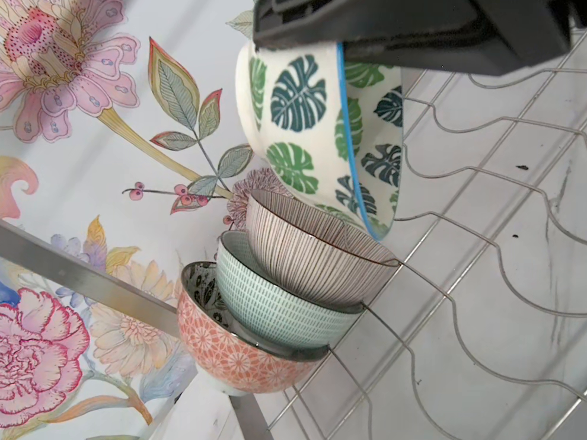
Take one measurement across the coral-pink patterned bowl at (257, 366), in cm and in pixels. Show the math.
Actual size ≈ 8.7 cm
Edge pixels: (182, 296), (294, 382)
Apparent size = sqrt((294 - 182)^2 + (382 - 296)^2) = 141 px
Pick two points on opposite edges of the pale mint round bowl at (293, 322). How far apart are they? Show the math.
Actual size ≈ 9.0 cm
Edge pixels: (217, 262), (338, 338)
Apparent size = sqrt((338 - 217)^2 + (338 - 262)^2) = 143 px
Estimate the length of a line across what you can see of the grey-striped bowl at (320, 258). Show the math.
Actual size ≈ 9.4 cm
Edge pixels: (246, 222), (380, 287)
Apparent size = sqrt((380 - 246)^2 + (287 - 222)^2) = 149 px
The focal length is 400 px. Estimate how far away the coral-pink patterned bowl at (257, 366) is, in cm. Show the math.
Distance from the camera = focal length * actual size / apparent size = 400 * 8.7 / 141 = 24.7 cm
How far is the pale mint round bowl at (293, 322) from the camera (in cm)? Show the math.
Distance from the camera = focal length * actual size / apparent size = 400 * 9.0 / 143 = 25.2 cm
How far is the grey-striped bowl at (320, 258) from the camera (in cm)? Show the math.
Distance from the camera = focal length * actual size / apparent size = 400 * 9.4 / 149 = 25.2 cm
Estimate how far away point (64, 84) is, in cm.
36.8
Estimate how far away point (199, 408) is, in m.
0.429
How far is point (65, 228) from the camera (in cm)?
41.1
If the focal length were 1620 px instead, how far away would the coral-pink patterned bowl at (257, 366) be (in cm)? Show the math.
Distance from the camera = focal length * actual size / apparent size = 1620 * 8.7 / 141 = 100.0 cm
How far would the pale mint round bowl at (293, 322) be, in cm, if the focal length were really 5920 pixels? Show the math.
Distance from the camera = focal length * actual size / apparent size = 5920 * 9.0 / 143 = 372.6 cm
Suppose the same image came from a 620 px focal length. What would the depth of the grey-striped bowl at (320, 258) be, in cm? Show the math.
Distance from the camera = focal length * actual size / apparent size = 620 * 9.4 / 149 = 39.1 cm
